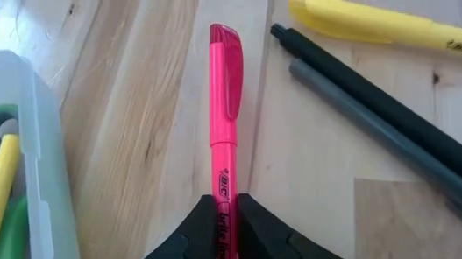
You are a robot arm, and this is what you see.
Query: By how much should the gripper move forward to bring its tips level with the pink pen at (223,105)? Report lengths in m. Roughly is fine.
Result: 0.02 metres
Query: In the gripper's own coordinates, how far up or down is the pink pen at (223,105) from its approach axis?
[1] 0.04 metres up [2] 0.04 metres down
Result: 1
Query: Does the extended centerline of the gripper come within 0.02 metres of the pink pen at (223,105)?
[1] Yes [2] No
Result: 2
